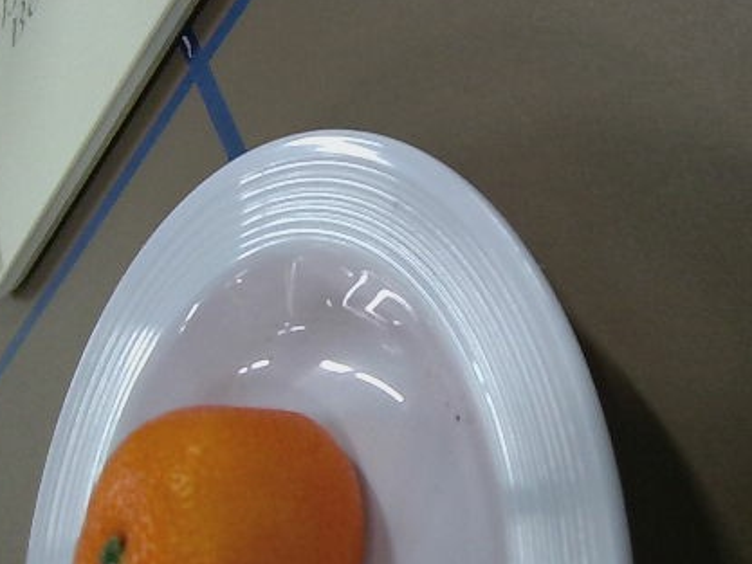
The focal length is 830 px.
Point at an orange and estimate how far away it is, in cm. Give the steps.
Position in the image: (220, 539)
Edges: (83, 528), (363, 528)
Size in the image = 363 - 83 = 280 px
Physical size: about 6.6 cm
Depth = focal length * physical size / size in the image = 830 * 6.6 / 280 = 19.6 cm
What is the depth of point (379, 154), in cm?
20.1
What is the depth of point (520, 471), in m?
0.152
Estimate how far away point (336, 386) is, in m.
0.226
